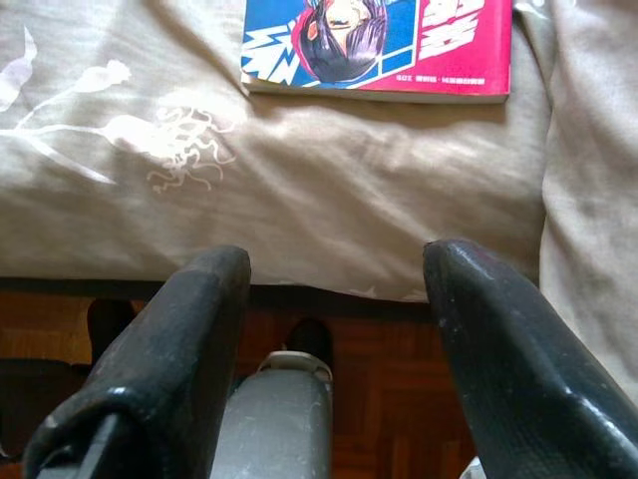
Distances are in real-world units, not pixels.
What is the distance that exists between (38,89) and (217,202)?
0.431ft

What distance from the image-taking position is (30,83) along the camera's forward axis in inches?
9.81

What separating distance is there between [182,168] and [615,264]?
0.233 metres

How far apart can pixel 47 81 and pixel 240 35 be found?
12.4 cm

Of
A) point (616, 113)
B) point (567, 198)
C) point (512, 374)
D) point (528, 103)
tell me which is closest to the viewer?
point (512, 374)

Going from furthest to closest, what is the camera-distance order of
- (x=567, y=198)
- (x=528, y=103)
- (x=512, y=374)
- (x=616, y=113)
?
1. (x=528, y=103)
2. (x=567, y=198)
3. (x=616, y=113)
4. (x=512, y=374)

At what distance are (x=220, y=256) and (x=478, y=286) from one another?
5.2 cm

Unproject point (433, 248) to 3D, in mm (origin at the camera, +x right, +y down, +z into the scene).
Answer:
(29, 4, 96)

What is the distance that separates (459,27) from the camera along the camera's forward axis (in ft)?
0.748

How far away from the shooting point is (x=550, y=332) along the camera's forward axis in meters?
0.062

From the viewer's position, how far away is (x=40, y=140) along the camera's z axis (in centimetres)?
24.8

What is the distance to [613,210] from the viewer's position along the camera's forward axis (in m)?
0.176

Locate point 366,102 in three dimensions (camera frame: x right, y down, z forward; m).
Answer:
(0.031, -0.078, 0.236)

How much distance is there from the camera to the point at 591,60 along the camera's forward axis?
182mm

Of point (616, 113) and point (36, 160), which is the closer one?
point (616, 113)

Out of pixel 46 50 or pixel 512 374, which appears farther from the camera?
pixel 46 50

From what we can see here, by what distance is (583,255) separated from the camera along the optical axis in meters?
0.190

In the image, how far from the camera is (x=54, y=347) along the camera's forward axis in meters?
0.702

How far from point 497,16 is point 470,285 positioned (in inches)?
8.49

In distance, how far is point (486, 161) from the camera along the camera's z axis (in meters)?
0.229

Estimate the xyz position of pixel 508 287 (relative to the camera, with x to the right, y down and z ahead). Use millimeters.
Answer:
(35, 10, 70)

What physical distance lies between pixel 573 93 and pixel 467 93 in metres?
0.054
